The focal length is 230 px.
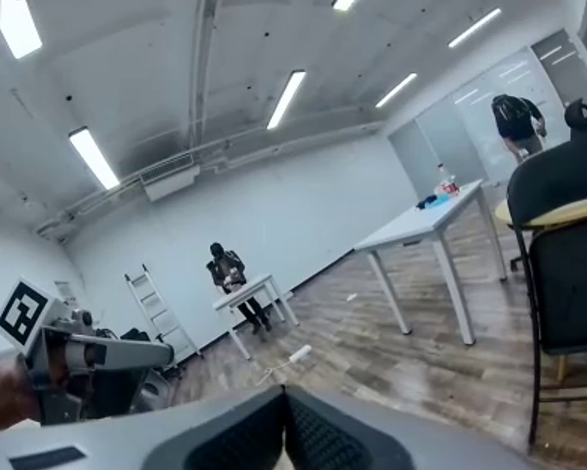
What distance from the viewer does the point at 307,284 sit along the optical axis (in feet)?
14.844

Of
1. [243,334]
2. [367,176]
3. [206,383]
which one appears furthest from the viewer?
[367,176]

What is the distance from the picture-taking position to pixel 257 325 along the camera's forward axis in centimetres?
331.3

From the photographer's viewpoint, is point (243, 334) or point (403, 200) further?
point (403, 200)

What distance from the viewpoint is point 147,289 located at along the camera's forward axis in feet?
11.566

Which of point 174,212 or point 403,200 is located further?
point 403,200

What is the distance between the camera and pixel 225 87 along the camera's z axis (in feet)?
11.089

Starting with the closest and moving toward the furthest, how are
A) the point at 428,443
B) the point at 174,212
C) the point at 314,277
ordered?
the point at 428,443, the point at 174,212, the point at 314,277

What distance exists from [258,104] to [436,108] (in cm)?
425.8

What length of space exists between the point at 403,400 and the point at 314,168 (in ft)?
16.671

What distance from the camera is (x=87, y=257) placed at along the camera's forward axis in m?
3.289

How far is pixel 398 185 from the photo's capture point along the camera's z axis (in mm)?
6289

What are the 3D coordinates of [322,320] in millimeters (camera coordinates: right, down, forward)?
(339, 993, 2492)

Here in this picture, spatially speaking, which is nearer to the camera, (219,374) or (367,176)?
(219,374)

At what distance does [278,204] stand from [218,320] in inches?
103.78

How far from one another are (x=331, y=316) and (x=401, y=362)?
4.323 ft

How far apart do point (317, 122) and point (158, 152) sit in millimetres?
3668

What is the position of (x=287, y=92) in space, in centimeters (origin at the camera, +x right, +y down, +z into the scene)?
(-8.0, -204.4, 305.1)

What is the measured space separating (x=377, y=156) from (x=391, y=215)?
5.797ft

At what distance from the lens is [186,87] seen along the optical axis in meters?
2.772

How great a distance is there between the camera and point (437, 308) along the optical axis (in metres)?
1.540

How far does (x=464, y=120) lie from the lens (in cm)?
446.2

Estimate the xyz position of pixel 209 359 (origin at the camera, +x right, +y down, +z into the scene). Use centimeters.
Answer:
(-132.8, 191.0, 304.4)
